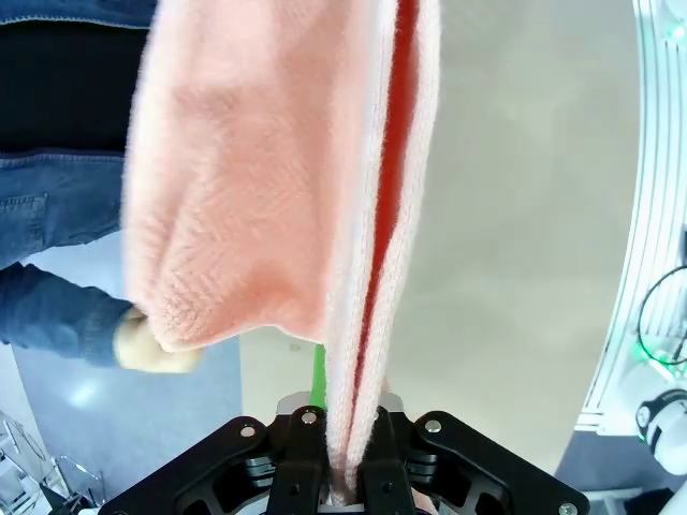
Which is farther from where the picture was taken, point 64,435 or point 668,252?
point 64,435

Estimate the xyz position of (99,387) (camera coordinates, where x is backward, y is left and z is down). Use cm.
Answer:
(-206.5, 155.2, 79.4)

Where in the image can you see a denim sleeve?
(55, 315)

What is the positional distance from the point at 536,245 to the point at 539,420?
297mm

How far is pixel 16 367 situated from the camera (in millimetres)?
2364

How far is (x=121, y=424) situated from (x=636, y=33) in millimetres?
2880

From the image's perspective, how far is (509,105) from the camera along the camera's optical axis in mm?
467

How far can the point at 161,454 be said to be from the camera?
205.7cm

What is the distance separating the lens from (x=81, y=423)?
7.334 feet

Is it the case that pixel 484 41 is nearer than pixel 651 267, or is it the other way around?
pixel 484 41

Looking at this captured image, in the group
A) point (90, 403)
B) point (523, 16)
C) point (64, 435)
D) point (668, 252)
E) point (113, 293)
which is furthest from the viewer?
point (64, 435)

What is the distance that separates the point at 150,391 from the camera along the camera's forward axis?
6.352ft

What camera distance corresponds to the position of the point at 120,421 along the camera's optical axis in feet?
6.84

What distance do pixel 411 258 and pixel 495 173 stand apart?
0.551ft

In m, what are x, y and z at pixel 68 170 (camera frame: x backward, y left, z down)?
(-0.323, 0.281, -0.096)

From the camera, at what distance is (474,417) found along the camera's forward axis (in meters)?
0.58

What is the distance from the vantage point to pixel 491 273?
20.69 inches

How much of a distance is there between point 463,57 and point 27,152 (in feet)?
1.74
